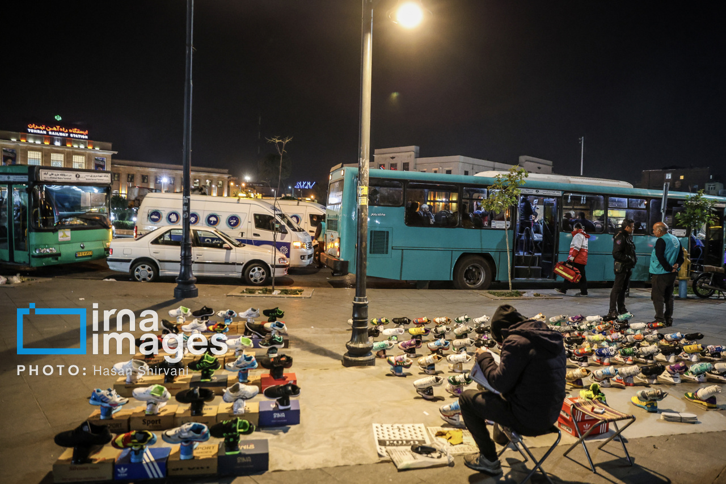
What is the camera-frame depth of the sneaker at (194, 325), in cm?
602.3
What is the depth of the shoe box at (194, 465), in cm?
321.5
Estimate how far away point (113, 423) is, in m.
3.746
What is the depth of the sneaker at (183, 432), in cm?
345.1
